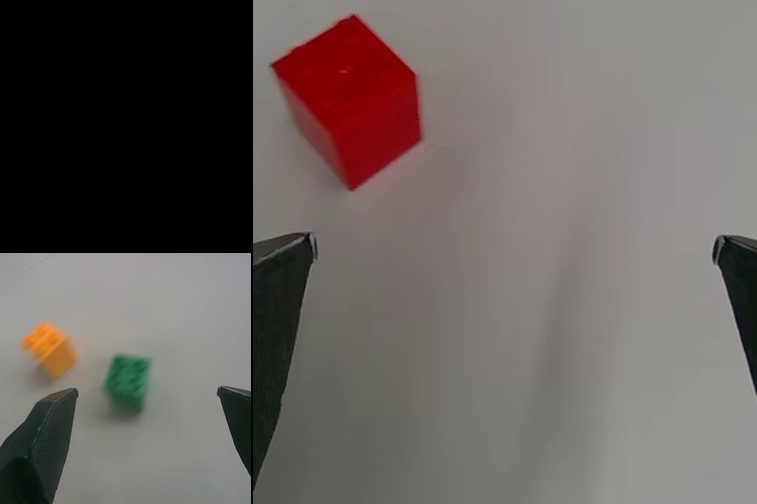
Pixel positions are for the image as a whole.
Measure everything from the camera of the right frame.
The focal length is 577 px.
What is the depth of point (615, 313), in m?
0.181
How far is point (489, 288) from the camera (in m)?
0.184
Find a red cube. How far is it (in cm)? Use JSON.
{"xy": [350, 100], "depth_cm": 16.5}
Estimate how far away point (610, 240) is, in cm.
19.3
